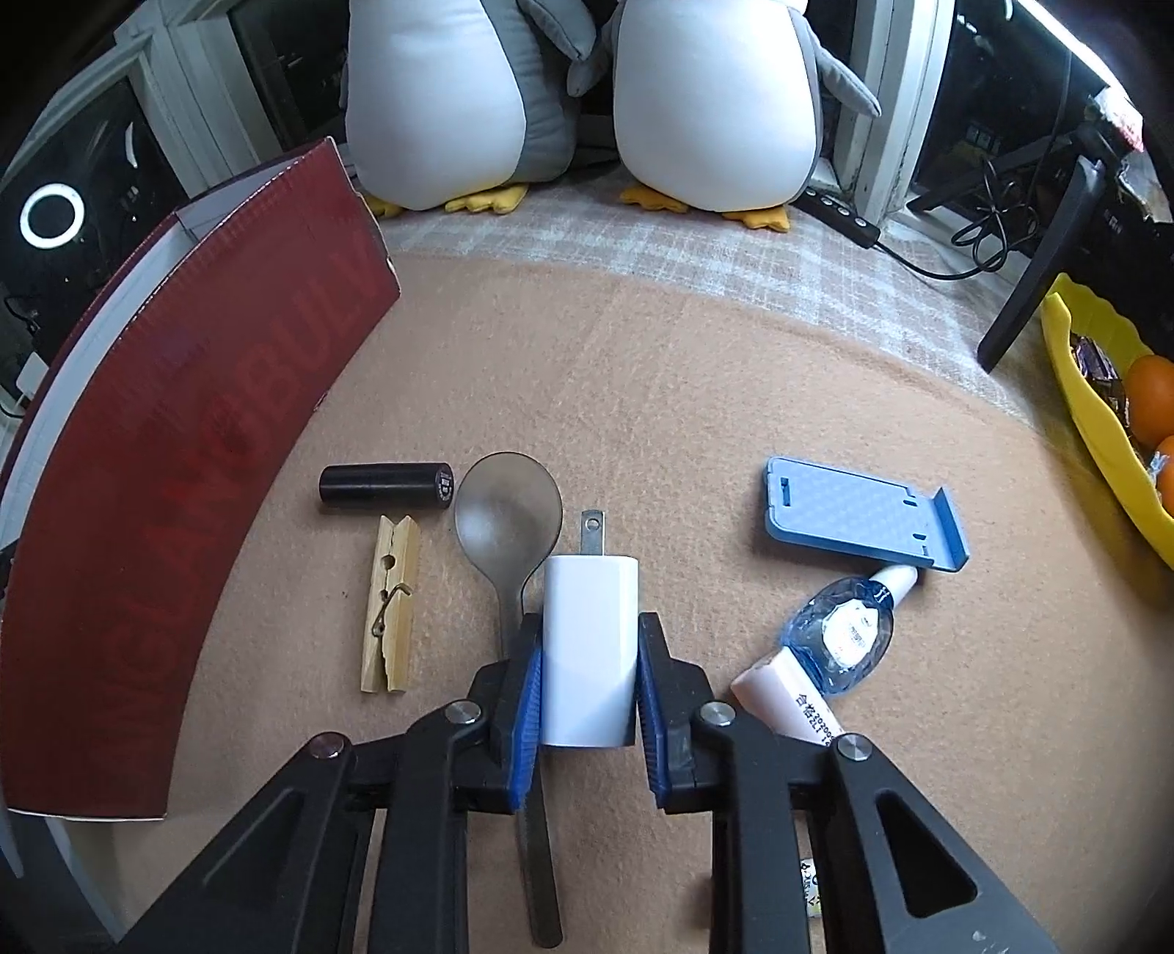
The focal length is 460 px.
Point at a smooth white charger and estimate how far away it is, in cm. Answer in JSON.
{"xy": [593, 591], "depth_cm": 10.7}
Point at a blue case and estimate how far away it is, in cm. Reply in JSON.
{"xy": [817, 505], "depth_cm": 13.6}
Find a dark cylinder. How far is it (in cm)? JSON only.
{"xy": [344, 485], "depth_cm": 15.0}
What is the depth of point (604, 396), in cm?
17.2
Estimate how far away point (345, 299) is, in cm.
17.6
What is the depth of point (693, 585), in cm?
14.0
